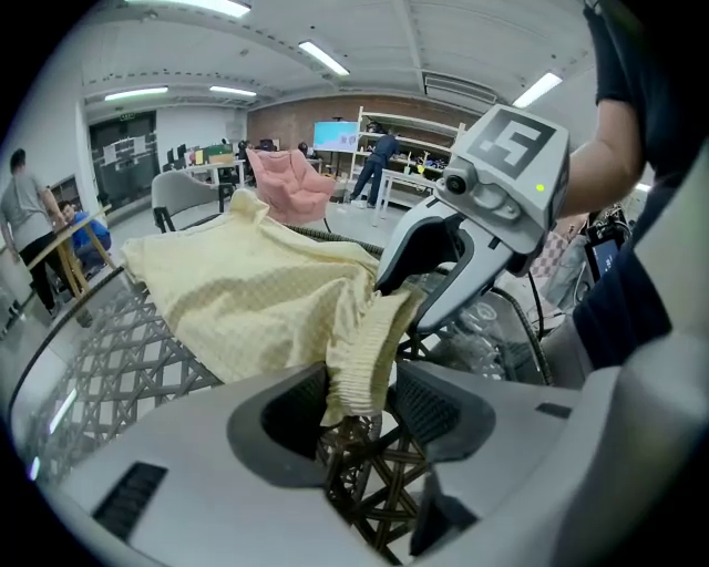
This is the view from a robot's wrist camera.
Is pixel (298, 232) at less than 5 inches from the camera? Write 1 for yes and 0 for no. 0
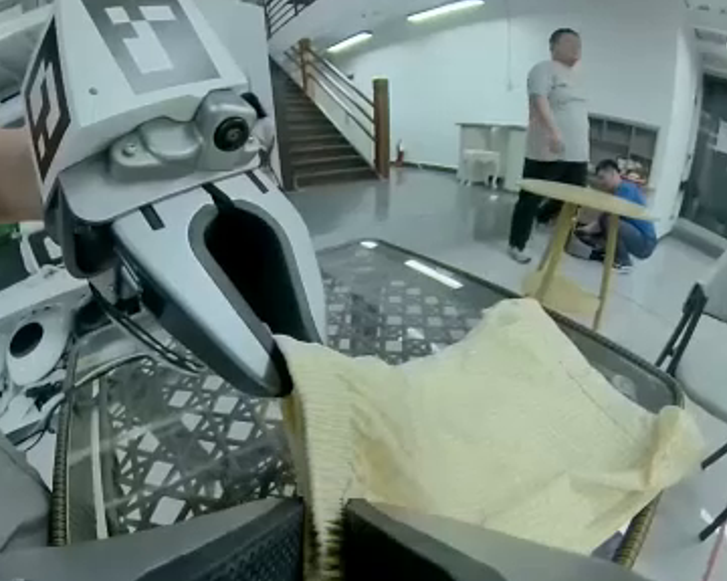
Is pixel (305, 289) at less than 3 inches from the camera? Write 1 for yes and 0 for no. 0
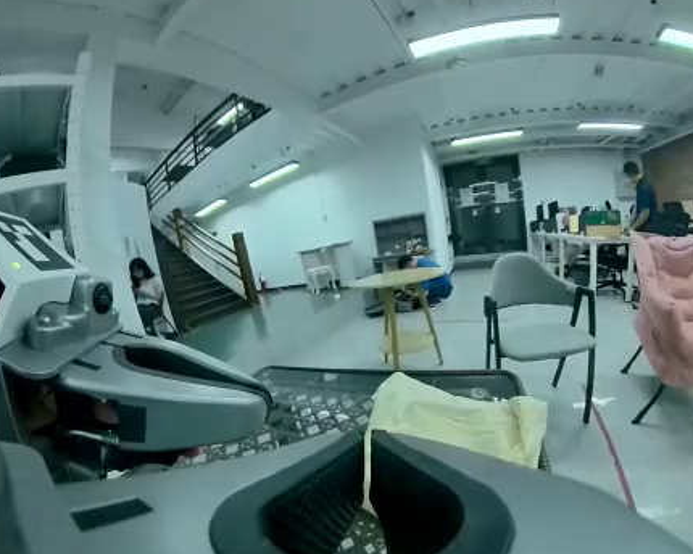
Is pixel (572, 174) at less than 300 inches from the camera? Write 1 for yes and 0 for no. 1
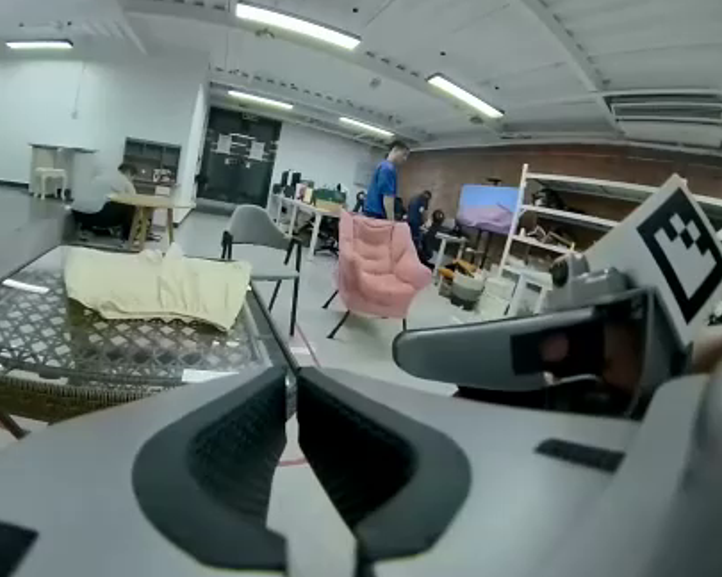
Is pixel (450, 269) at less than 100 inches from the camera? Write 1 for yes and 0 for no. 0
